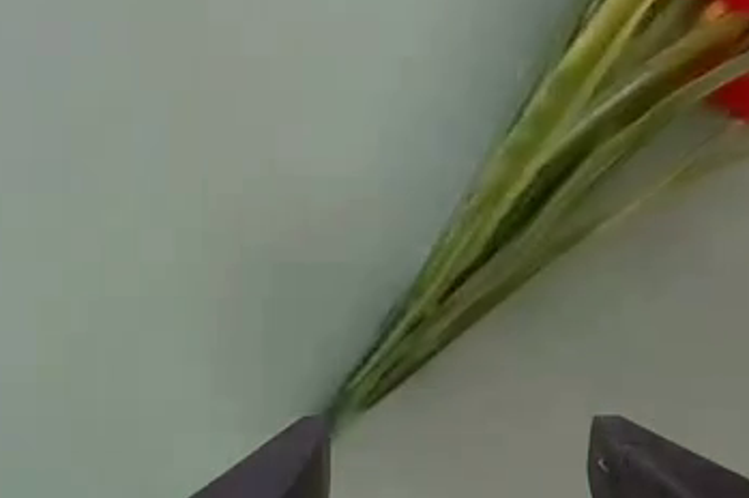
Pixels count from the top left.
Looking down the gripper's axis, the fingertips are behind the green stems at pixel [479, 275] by 6.7 cm.
